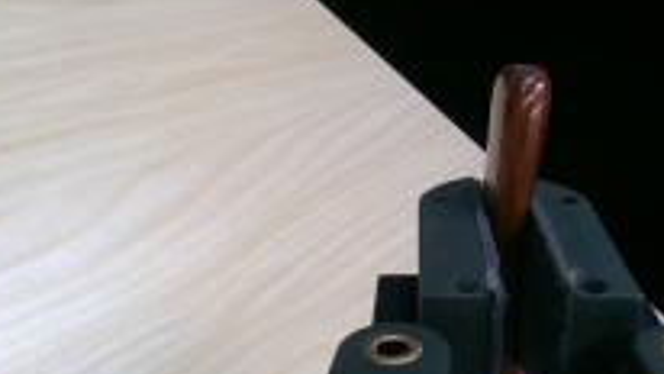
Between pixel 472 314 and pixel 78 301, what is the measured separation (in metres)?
0.210

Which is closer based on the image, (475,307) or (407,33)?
(475,307)

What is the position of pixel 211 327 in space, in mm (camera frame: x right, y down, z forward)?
(-45, 54, 276)

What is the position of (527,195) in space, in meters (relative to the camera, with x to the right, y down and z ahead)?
(0.027, 0.001, 0.095)

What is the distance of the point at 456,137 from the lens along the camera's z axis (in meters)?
0.477

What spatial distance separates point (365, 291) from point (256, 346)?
6.8 centimetres

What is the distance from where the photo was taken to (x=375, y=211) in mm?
375

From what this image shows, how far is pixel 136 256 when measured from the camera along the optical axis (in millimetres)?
285

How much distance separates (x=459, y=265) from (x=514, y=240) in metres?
0.016

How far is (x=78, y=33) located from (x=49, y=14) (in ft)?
0.055

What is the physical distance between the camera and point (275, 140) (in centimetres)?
37.9

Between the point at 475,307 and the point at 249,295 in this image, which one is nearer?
the point at 475,307

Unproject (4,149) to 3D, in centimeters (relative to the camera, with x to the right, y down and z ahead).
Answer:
(-12.6, -1.4, 29.4)

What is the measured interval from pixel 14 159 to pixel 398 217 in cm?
18.3

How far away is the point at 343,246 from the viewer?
1.126ft

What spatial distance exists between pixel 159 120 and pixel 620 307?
30.1 centimetres

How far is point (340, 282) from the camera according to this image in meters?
0.324

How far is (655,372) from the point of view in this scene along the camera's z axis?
63mm

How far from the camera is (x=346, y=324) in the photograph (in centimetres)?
30.7

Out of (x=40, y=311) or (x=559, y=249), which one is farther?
(x=40, y=311)

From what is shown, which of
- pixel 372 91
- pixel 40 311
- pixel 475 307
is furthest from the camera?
pixel 372 91

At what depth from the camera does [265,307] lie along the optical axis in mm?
294

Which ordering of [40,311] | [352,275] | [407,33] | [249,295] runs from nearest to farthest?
[40,311] → [249,295] → [352,275] → [407,33]
